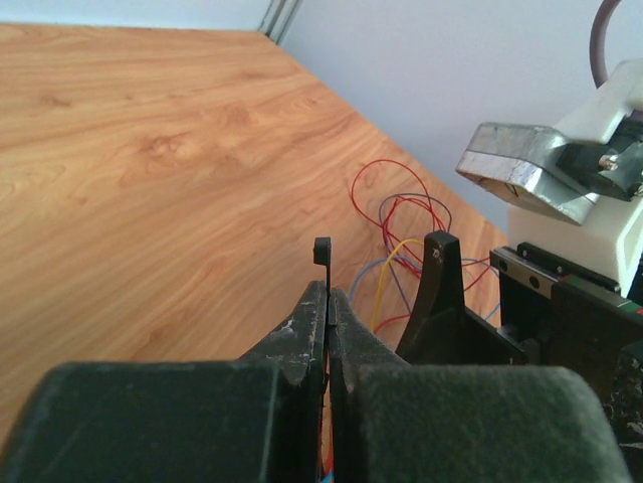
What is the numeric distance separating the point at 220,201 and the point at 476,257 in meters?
0.322

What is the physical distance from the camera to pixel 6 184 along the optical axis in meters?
0.209

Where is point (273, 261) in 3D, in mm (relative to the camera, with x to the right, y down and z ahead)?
(-39, 11, 282)

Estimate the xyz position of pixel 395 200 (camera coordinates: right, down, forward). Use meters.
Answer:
(0.078, -0.051, 0.456)

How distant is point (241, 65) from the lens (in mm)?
475

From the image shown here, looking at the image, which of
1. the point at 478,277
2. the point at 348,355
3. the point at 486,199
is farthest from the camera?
the point at 486,199

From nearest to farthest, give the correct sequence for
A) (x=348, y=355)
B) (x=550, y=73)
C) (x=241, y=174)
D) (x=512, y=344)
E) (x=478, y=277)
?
1. (x=348, y=355)
2. (x=512, y=344)
3. (x=241, y=174)
4. (x=478, y=277)
5. (x=550, y=73)

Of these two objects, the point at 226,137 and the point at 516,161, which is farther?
the point at 226,137

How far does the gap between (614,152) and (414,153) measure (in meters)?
0.544

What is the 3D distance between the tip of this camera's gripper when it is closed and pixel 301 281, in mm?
136

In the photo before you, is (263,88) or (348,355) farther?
(263,88)

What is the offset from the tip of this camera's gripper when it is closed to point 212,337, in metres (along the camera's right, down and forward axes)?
(-0.063, 0.032, 0.066)

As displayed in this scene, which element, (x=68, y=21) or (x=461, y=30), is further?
(x=461, y=30)

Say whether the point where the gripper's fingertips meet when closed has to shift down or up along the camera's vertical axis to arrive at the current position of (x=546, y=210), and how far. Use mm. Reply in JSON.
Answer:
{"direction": "up", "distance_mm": 32}

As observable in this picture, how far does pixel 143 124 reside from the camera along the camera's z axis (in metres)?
0.303

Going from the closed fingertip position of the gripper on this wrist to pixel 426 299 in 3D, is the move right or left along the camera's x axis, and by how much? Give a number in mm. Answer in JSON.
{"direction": "right", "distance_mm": 55}

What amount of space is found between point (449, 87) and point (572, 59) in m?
0.160

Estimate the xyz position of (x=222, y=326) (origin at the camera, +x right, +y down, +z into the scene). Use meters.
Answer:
(-0.060, 0.046, 0.224)

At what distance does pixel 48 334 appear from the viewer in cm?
17.3

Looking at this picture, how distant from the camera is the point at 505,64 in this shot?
21.73 inches

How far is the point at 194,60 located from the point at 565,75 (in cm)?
48.3

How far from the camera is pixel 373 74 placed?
2.068 feet

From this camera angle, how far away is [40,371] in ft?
0.532

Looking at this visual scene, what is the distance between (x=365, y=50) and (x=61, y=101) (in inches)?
18.73

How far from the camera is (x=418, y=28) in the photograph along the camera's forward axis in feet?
1.892

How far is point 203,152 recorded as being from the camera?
1.053ft

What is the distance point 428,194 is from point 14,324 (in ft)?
1.506
